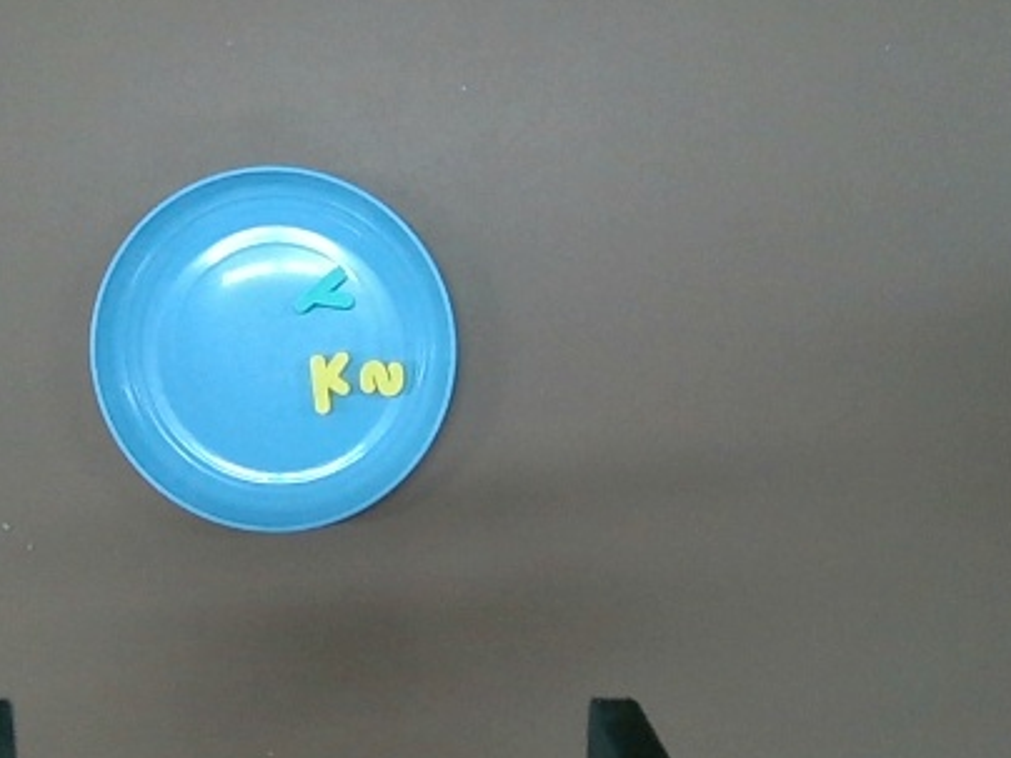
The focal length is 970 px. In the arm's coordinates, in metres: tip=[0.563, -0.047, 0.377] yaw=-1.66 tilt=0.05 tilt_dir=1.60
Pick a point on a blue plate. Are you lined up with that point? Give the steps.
Blue plate: pixel (274, 351)
Going straight down, the gripper lands at: (379, 402)
Error right in the picture ≈ -0.058 m
Error up in the picture ≈ 0.029 m
Picture right, in the arm's axes = (cos(yaw), sin(yaw)) = (cos(-1.66), sin(-1.66)) = (-0.089, -0.996)
Picture up, in the arm's axes = (-sin(yaw), cos(yaw)) = (0.996, -0.089)
Move = error right × picture right + error up × picture up = -0.058 × (-0.089, -0.996) + 0.029 × (0.996, -0.089) = (0.034, 0.055) m
Target = tip + move = (0.563, -0.047) + (0.034, 0.055) = (0.597, 0.008) m
Length of the move = √(0.034² + 0.055²) = 0.065 m
Lined up (within 0.02 m)? 0.065 ≥ 0.02, so no
